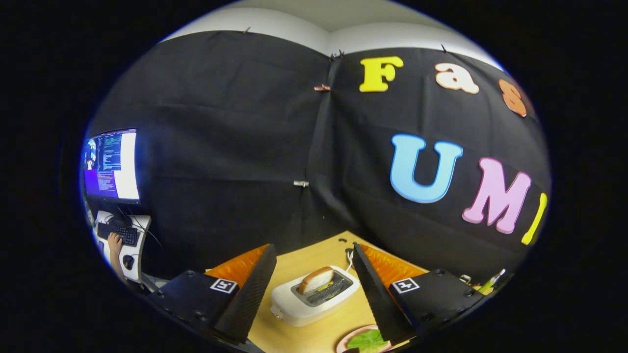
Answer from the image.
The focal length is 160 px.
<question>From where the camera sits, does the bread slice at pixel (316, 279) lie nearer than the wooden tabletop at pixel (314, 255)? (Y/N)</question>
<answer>Y.</answer>
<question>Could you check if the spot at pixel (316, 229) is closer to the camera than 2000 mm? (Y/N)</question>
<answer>Y.</answer>
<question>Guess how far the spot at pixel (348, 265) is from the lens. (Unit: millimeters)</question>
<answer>570</answer>
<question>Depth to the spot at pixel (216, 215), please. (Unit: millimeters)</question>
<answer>671</answer>
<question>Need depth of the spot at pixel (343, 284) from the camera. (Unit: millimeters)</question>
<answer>313</answer>
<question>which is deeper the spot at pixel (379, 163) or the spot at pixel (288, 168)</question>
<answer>spot at pixel (288, 168)</answer>
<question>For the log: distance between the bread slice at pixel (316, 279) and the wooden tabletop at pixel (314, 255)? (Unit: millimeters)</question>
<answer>361</answer>
